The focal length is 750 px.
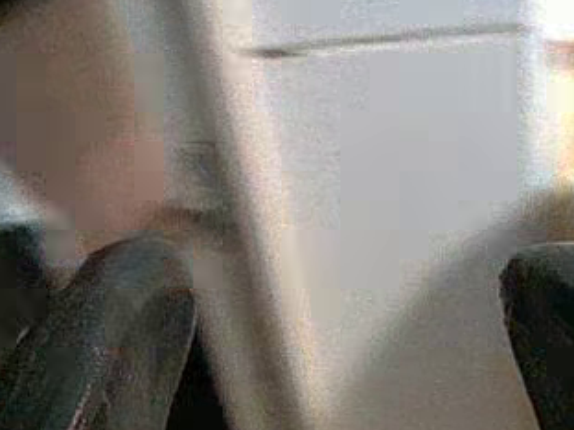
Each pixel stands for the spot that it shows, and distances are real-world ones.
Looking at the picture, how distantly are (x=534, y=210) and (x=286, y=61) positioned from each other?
0.422ft

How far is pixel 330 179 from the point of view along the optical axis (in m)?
0.347

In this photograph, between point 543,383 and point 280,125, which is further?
point 280,125

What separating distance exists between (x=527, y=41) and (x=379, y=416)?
0.755 ft

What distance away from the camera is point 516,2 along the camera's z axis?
0.943 feet

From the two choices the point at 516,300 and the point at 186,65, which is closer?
the point at 516,300

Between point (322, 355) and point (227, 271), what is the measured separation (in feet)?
0.226

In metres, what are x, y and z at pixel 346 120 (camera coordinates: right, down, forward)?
(0.026, -0.042, 0.330)

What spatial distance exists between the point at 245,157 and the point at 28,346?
0.881ft

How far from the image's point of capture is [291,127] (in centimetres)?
33.3

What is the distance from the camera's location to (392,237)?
0.359m

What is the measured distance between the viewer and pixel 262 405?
462mm

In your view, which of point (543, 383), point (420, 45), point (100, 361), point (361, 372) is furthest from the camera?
point (361, 372)

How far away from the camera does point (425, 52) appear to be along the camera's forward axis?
30.6cm

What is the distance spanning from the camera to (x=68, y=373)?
0.225 feet

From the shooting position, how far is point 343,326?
1.290ft

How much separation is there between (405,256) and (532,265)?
26.8 cm

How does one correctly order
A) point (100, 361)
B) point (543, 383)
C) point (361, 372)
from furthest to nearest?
point (361, 372) → point (543, 383) → point (100, 361)

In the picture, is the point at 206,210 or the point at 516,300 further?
the point at 206,210

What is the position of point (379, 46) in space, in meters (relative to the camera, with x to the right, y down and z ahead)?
(0.038, -0.070, 0.309)

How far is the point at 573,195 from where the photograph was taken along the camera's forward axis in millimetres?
325

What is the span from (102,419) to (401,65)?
0.265 metres

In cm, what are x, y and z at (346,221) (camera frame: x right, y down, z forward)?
(2.9, 0.3, 35.8)
